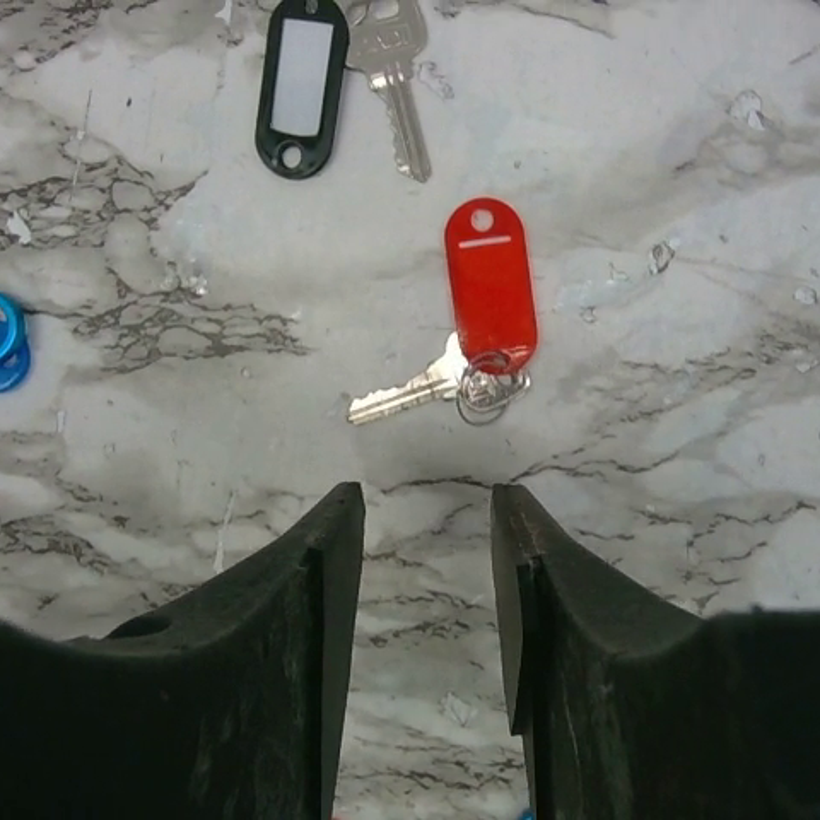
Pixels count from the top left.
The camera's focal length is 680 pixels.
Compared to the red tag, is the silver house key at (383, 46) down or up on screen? up
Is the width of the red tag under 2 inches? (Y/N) Y
